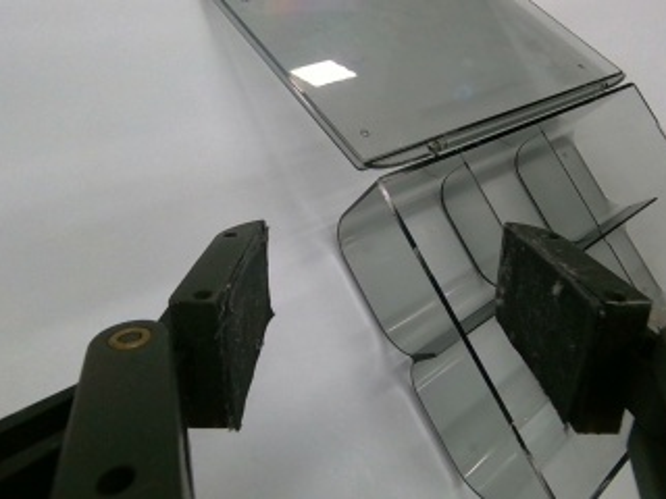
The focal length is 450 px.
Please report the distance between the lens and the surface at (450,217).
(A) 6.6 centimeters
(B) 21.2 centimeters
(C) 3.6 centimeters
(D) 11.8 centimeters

B

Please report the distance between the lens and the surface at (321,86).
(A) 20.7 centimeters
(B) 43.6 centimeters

A

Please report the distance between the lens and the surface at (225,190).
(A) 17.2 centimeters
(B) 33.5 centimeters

A

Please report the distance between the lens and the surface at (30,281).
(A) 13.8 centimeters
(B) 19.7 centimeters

A

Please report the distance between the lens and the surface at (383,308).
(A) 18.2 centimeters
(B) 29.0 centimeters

A

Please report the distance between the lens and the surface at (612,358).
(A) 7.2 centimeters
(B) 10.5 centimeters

A

